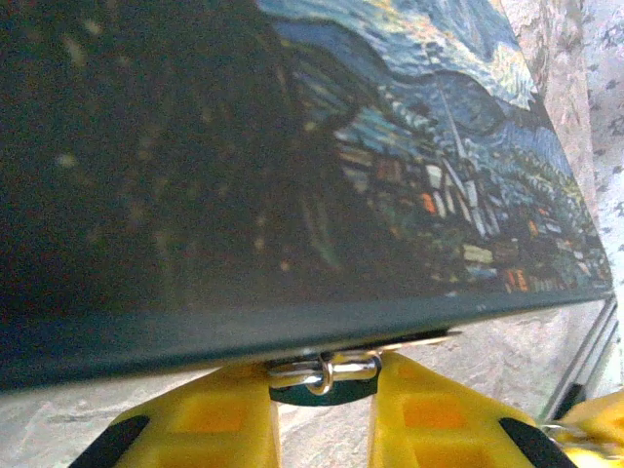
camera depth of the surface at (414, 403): 7 cm
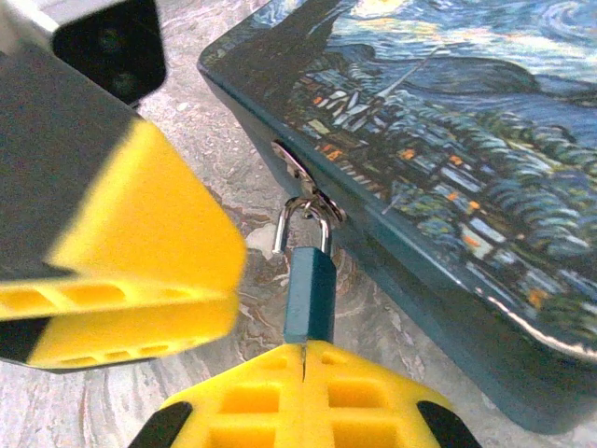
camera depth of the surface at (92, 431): 16 cm
